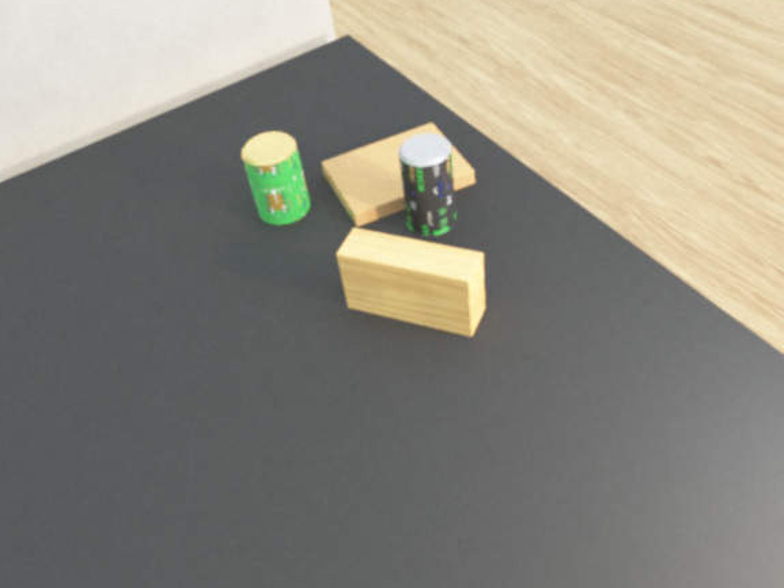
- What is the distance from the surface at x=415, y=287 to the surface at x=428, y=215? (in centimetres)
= 15.5
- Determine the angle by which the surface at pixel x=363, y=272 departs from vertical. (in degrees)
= 0
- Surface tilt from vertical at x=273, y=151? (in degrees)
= 89
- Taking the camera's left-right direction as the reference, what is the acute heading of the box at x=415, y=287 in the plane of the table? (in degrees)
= 23
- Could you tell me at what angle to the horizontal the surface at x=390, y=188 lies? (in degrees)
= 0
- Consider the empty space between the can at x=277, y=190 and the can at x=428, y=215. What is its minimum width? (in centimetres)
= 14.5
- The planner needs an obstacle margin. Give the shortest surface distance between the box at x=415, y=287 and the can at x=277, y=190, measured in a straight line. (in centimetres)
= 16.0
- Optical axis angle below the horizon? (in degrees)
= 45
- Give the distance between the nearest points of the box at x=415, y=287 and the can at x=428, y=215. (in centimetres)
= 9.8
